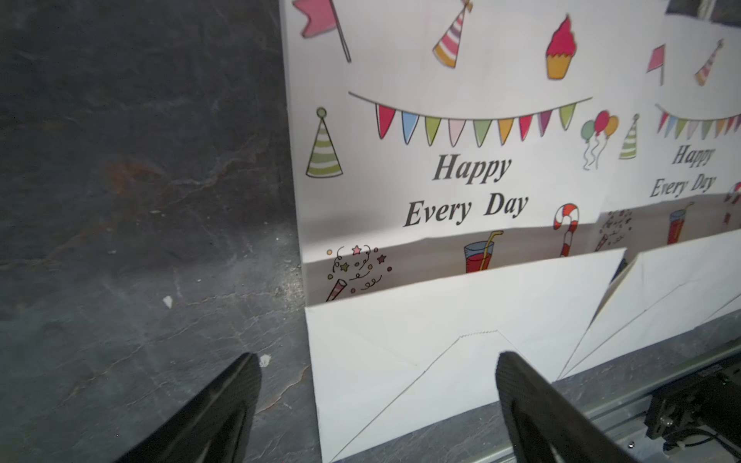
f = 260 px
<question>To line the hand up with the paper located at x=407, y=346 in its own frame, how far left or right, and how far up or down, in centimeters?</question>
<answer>right: 2.3 centimeters, then down: 6.1 centimeters</answer>
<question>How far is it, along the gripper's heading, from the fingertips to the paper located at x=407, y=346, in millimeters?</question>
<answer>61 millimeters</answer>
